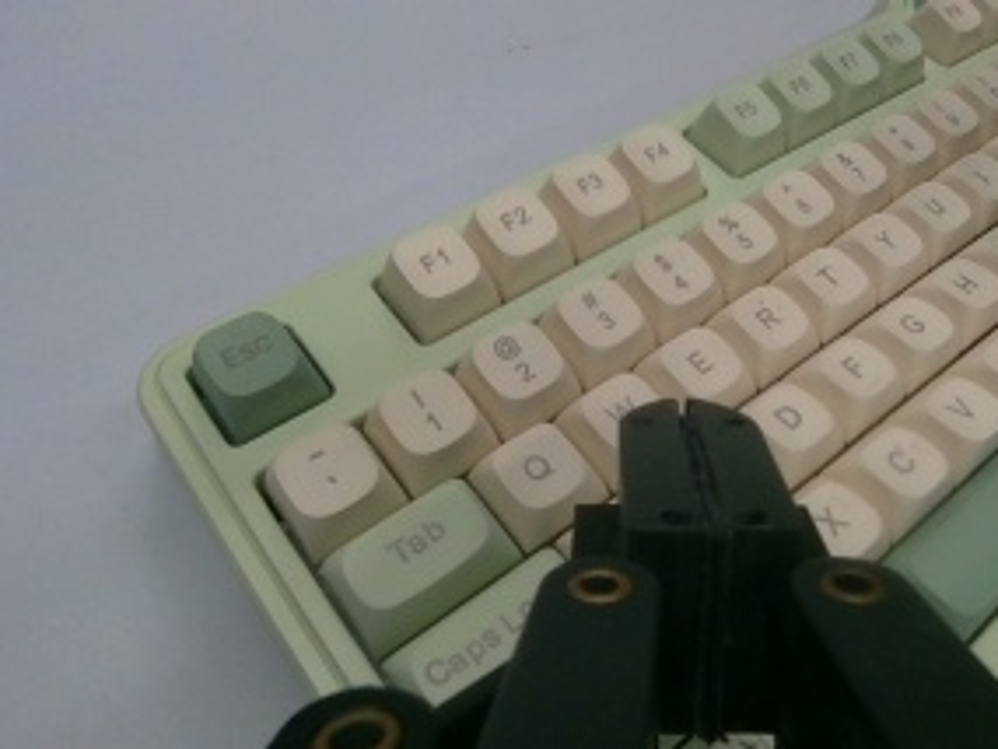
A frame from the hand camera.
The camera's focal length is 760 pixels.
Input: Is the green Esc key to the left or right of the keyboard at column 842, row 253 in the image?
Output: Left.
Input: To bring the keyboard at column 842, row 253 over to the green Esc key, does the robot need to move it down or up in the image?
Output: Down.
